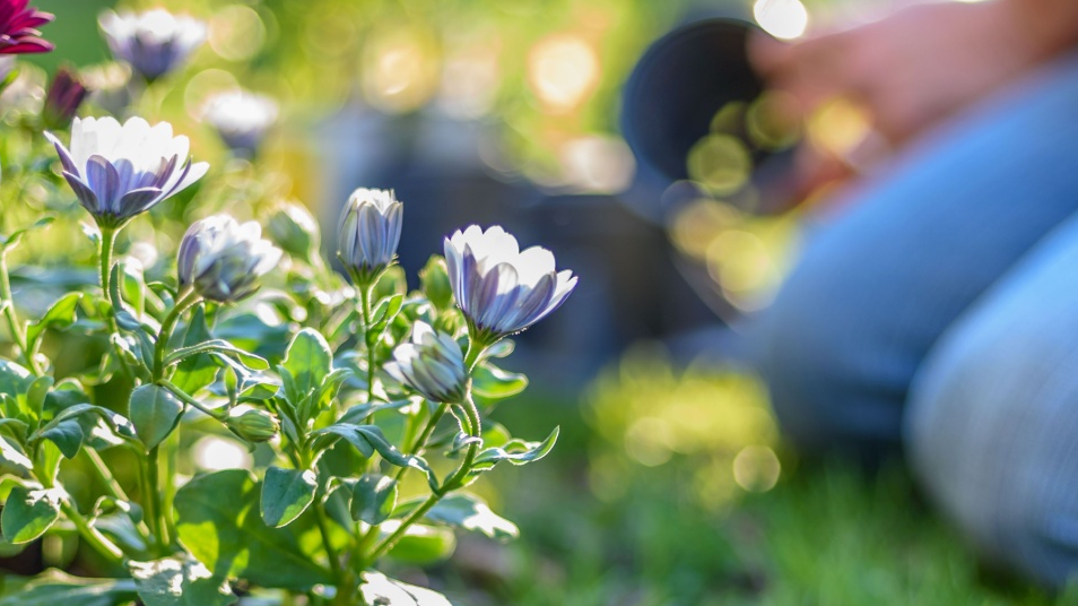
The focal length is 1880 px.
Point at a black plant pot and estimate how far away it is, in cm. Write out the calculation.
Position in the image: (694, 105)
Endpoints: (685, 189), (696, 18)
Size in pixels = √((696 - 685)² + (189 - 18)²) = 171 px
True size ≈ 11.2 cm
Depth = focal length × true size / size in pixels = 1880 × 11.2 / 171 = 123.1 cm
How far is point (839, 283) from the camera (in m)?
0.992
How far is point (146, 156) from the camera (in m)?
0.531
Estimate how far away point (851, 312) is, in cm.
98.0
